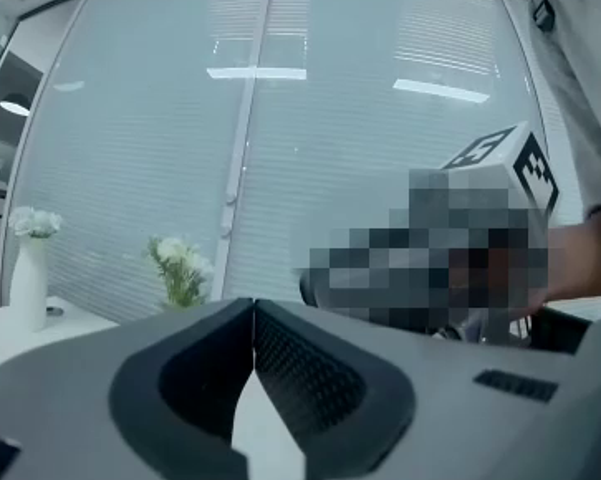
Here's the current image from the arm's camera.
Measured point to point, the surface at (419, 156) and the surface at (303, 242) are 42 cm apart.
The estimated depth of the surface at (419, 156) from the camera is 68 cm.
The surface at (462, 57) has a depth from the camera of 66 cm.
